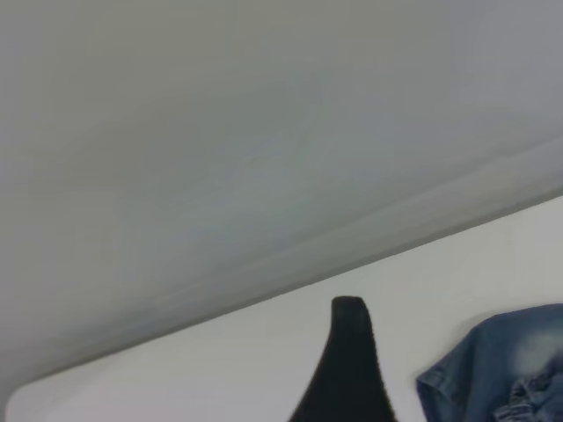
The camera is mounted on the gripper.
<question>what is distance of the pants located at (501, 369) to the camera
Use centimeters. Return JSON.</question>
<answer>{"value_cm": 63.7}</answer>
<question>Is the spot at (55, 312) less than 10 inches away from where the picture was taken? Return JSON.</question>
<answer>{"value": false}</answer>
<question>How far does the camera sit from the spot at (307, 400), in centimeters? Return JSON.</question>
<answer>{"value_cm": 8.4}</answer>
